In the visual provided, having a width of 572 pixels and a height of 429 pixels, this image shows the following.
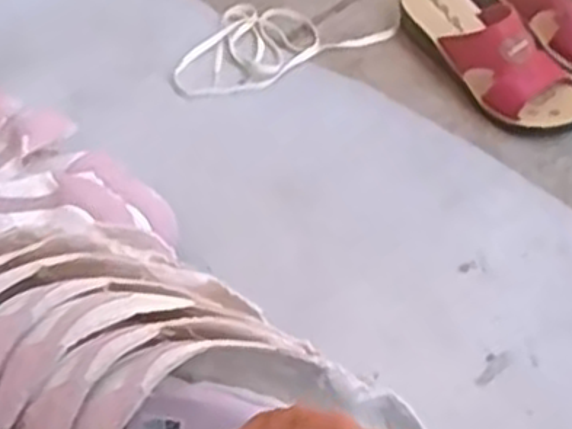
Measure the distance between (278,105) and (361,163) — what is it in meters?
0.11

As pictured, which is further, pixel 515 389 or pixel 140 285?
pixel 515 389

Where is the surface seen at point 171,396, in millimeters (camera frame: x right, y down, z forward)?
(-67, 106, 552)

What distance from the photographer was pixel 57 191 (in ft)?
2.57

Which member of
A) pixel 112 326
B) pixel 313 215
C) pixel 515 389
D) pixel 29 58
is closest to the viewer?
pixel 112 326

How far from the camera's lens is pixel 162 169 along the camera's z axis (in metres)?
0.94

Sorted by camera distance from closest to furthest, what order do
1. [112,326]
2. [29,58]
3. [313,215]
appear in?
1. [112,326]
2. [313,215]
3. [29,58]

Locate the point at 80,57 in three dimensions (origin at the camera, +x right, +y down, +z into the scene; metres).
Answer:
(-0.207, -0.158, 0.991)

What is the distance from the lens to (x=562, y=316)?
819 mm

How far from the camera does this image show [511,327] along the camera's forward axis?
2.677 ft

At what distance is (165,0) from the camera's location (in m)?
1.02

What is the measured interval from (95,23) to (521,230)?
479 mm

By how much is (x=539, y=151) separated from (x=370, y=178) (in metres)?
0.17

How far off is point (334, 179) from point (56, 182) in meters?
0.26

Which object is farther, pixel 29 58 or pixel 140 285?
pixel 29 58

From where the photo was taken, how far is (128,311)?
1.803 feet

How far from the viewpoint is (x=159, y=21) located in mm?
1006

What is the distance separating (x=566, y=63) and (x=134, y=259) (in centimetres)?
51.8

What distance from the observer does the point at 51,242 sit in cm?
61.6

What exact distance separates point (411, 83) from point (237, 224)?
9.04 inches

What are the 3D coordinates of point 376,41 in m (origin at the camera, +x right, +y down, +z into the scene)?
(0.093, -0.177, 0.997)

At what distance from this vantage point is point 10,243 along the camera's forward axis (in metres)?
0.62

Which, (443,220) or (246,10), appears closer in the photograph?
(443,220)
